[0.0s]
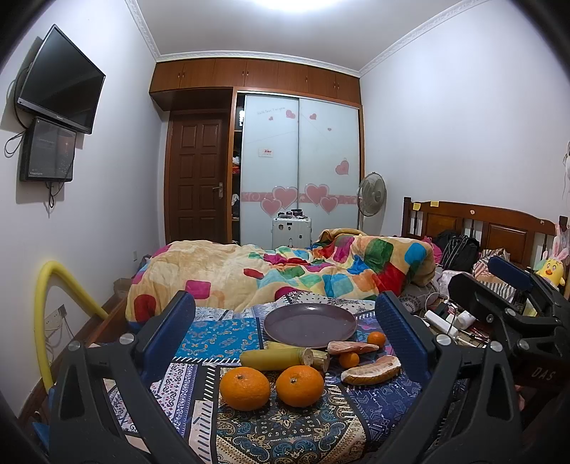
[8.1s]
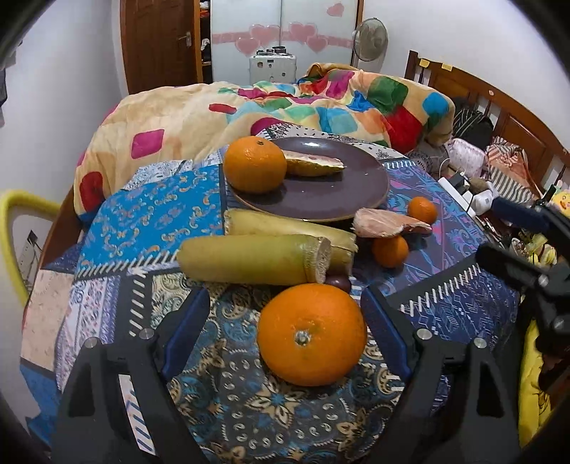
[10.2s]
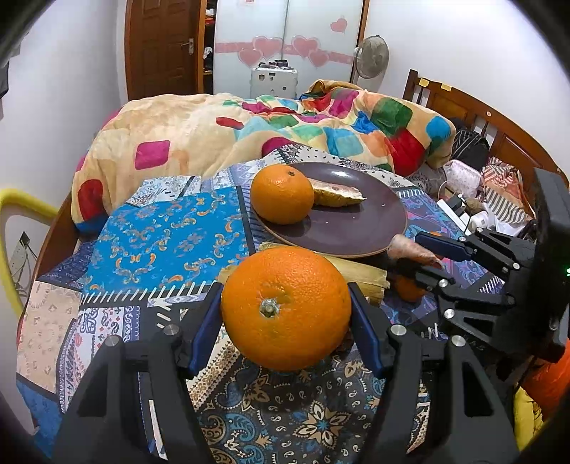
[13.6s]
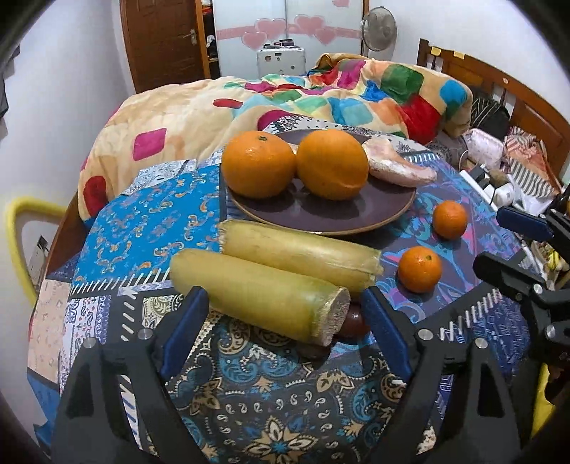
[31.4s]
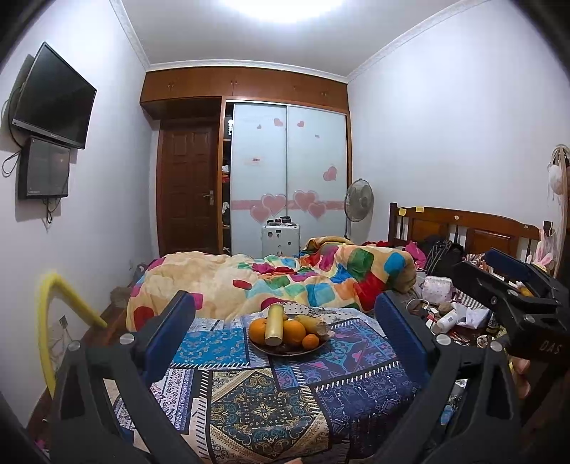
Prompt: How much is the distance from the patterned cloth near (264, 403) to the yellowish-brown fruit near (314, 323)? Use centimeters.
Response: Roughly 21 cm.

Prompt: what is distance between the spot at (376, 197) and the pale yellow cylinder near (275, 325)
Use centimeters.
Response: Around 201 cm.

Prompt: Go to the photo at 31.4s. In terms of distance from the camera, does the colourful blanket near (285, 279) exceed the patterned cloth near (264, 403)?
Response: yes

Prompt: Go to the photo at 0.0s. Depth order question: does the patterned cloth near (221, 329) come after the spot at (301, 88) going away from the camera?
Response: no

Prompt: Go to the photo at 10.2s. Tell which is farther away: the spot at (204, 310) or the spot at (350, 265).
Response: The spot at (350, 265), it's more distant.

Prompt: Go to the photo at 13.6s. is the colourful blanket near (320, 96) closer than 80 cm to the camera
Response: yes

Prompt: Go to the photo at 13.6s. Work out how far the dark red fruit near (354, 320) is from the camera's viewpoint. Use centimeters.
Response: Depth: 11 cm.

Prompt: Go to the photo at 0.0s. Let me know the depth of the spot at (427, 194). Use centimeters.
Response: About 152 cm from the camera.

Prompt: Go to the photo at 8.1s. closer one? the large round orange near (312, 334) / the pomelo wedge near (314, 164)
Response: The large round orange, I think.

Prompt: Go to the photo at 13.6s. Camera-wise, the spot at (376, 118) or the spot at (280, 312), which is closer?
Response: The spot at (280, 312).

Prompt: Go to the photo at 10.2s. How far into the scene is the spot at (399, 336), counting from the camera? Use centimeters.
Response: Its depth is about 7 cm.

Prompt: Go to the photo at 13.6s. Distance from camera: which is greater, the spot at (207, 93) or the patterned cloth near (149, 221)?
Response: The spot at (207, 93) is further away.

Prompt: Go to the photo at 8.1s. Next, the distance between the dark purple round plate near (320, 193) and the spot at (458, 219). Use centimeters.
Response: They're about 20 cm apart.

